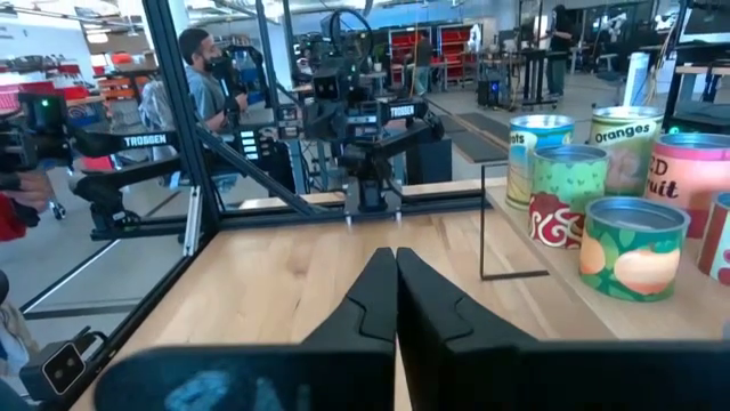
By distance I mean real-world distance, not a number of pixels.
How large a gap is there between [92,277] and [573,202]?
115.56 inches

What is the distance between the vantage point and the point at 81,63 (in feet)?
13.214

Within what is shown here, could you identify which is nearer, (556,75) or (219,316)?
(219,316)

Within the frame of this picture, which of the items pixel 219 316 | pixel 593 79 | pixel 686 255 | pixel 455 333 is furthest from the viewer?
pixel 593 79

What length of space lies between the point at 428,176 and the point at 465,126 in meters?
2.492

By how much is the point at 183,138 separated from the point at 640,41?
5.836 meters

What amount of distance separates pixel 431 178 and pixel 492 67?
3.165 m

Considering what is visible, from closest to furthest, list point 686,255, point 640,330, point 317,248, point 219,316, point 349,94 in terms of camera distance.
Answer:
point 640,330, point 686,255, point 219,316, point 349,94, point 317,248

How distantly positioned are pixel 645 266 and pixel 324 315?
381 millimetres

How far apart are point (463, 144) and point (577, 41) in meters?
2.500

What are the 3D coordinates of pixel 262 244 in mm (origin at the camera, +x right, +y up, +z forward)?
(-201, -85, 747)

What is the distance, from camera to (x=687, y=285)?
0.276 m

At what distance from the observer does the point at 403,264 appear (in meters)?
0.092

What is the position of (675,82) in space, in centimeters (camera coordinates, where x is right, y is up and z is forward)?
(274.5, 105.0, 319.0)

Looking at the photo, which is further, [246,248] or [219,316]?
[246,248]

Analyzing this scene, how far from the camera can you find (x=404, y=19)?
423.4 centimetres

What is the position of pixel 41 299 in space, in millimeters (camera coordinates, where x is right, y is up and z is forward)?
(-1961, -592, 2234)

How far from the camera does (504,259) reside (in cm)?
60.3

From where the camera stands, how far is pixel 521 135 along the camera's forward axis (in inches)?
16.00

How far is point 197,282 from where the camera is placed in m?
0.635

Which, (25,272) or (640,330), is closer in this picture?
(640,330)

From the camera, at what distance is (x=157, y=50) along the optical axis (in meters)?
0.699

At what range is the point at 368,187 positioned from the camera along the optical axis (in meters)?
0.802
